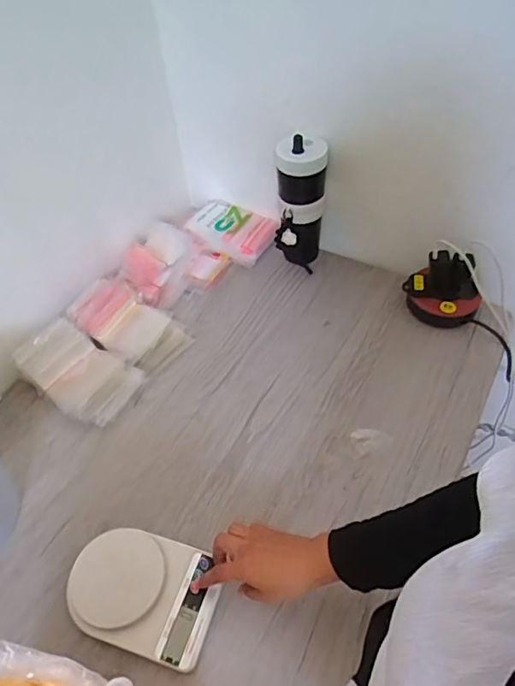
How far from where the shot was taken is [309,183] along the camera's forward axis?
911 millimetres

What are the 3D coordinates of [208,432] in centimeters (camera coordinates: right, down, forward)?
(-7.6, 13.8, 80.8)

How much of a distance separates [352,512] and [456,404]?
0.24m

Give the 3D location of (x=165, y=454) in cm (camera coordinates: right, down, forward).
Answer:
(-14.0, 17.1, 80.0)

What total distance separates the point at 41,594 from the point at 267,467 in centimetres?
33.8

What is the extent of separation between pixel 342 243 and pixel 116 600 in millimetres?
737

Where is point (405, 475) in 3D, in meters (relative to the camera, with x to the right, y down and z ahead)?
(0.212, 0.190, 0.751)

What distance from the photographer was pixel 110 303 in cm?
89.6

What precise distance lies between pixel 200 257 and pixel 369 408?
1.476 feet

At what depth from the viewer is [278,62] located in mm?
840

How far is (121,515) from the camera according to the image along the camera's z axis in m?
0.74

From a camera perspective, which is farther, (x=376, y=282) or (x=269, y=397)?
(x=376, y=282)

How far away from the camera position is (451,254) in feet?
2.88

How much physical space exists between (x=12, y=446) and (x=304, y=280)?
0.59m

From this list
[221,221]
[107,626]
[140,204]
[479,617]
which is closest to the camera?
[479,617]

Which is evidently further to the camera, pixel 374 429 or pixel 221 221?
pixel 221 221

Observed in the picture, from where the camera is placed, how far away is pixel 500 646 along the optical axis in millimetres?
255

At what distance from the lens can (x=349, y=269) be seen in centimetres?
105.4

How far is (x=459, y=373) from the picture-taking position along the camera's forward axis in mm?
841

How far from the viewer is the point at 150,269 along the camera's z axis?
3.190 ft

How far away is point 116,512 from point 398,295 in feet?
1.99

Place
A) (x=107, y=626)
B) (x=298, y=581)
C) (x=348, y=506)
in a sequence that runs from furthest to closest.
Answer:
(x=348, y=506) → (x=107, y=626) → (x=298, y=581)
